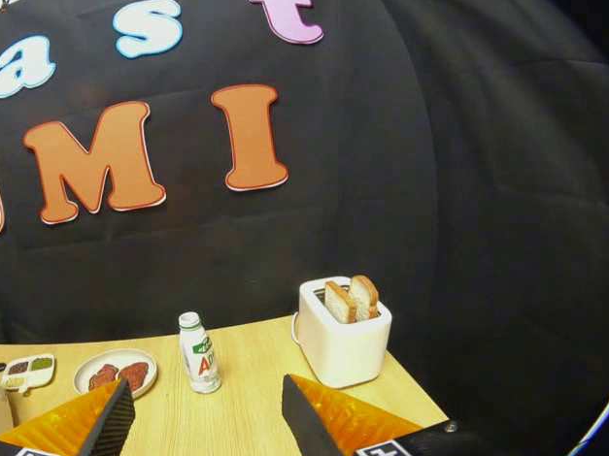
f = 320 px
1. Tell me how far into the scene the small sauce tray sits, measured from the camera. Answer in cm. Answer 'not visible' if you can't see it.
42.1
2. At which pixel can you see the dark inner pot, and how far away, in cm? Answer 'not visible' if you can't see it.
not visible
3. I'd like the distance from the camera to the wooden table at (237, 433). Answer in cm. Answer 'not visible' if you can't see it.
36.8
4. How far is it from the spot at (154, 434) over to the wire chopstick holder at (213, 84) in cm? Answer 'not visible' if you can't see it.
not visible
5. Compute the depth of the bottle in camera coordinates. Answer in cm. Answer 'not visible' if you can't see it.
44.1
